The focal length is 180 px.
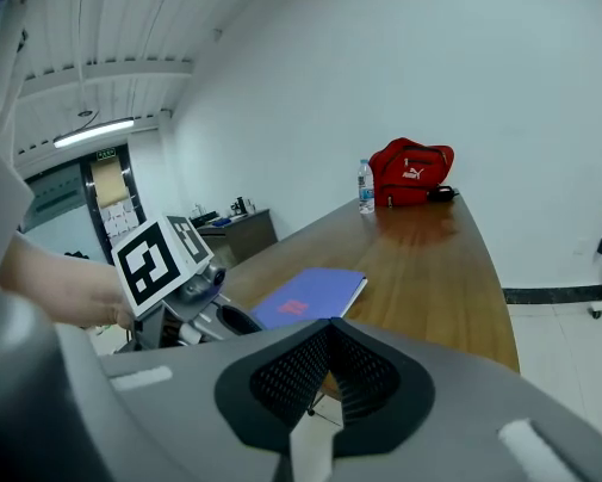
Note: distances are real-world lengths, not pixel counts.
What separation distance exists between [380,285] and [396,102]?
3.056ft

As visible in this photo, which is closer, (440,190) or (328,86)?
(440,190)

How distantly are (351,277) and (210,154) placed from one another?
2322 millimetres

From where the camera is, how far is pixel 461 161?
0.598 metres

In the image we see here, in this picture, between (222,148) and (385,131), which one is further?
(222,148)

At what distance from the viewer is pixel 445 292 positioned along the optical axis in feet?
0.654

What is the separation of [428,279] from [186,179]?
3434mm

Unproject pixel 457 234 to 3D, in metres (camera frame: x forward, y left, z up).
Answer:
(0.320, -0.354, 0.013)

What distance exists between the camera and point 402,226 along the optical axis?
0.464 metres

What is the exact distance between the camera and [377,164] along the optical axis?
0.722m

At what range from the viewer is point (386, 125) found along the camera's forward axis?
762 mm

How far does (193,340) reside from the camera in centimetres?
15.1

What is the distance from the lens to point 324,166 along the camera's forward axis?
1.104 meters

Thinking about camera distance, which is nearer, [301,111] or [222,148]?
[301,111]

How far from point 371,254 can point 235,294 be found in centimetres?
31.2

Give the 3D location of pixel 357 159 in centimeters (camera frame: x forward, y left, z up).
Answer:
(94.7, -31.3, 47.4)

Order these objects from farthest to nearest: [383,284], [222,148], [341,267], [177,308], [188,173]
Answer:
[188,173] → [222,148] → [341,267] → [383,284] → [177,308]

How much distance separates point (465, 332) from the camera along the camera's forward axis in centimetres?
13.6

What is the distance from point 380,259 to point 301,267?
0.588 ft

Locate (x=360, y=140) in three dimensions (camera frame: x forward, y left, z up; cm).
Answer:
(88.6, -31.9, 56.7)

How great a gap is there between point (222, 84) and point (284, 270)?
207.1cm

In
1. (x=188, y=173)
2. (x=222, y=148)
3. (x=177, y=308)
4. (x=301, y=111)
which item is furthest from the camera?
(x=188, y=173)

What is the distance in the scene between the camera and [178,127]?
7.976 ft
